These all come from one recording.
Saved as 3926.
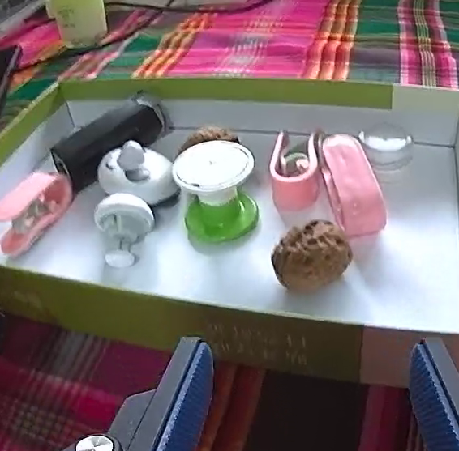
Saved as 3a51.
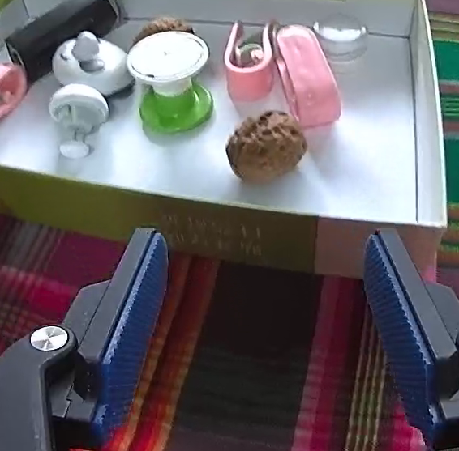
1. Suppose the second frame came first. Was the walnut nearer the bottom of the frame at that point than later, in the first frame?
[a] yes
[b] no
b
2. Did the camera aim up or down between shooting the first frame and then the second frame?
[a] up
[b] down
b
